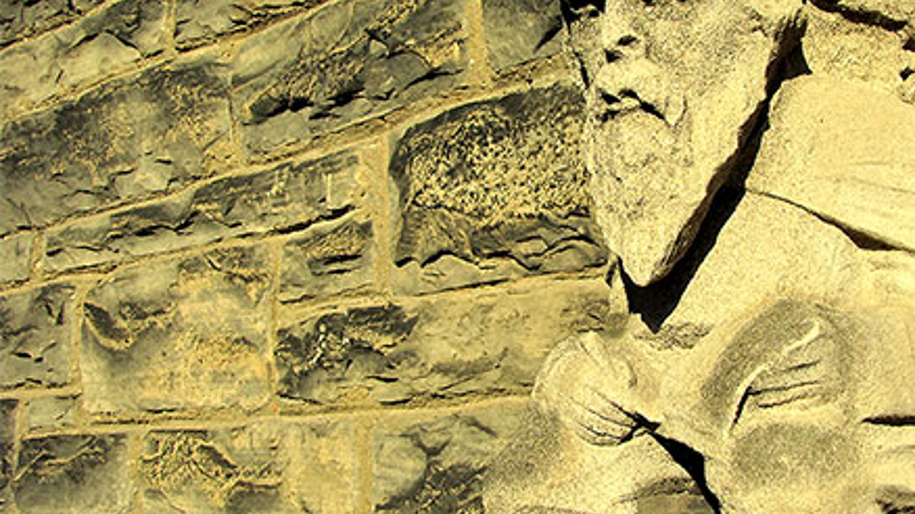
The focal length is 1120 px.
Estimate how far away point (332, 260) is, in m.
2.543
